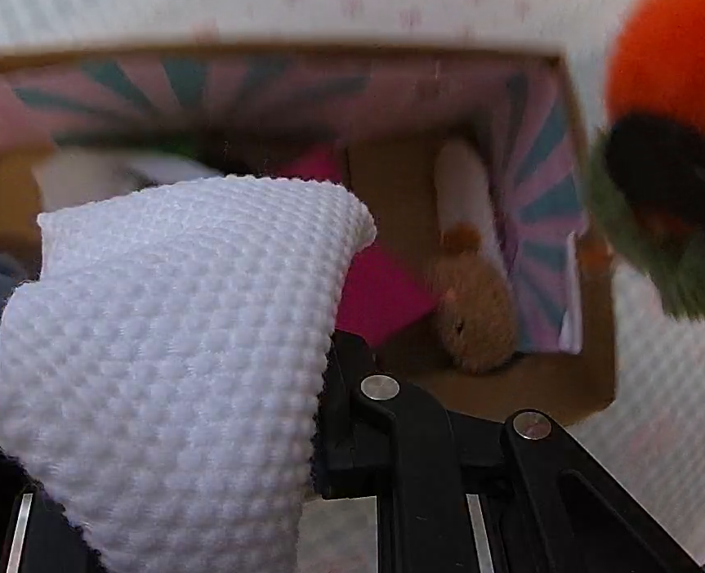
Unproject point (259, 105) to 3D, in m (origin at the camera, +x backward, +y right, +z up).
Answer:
(-0.223, -0.043, 0.085)

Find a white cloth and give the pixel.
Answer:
[167,366]

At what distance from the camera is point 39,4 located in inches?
8.98

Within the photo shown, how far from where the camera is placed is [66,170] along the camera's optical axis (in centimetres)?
22.9

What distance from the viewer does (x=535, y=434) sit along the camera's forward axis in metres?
0.077

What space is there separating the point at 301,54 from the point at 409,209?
126 mm

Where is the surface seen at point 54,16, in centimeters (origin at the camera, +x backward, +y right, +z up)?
(-23.1, -17.7, 15.8)

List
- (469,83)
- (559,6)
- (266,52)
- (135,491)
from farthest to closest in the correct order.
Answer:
(559,6), (469,83), (266,52), (135,491)

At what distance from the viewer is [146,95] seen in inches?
7.79

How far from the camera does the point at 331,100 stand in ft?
0.753

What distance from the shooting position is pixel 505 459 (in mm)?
77

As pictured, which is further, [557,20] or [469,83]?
[557,20]

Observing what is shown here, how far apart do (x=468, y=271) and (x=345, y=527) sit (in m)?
0.165

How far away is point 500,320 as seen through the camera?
0.277 metres

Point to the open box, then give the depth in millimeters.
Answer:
(221, 84), 199 millimeters

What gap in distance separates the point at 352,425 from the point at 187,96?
17.9 centimetres

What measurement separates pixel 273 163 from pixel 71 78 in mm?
123

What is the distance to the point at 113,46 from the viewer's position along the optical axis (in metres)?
0.163

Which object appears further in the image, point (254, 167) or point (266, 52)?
point (254, 167)
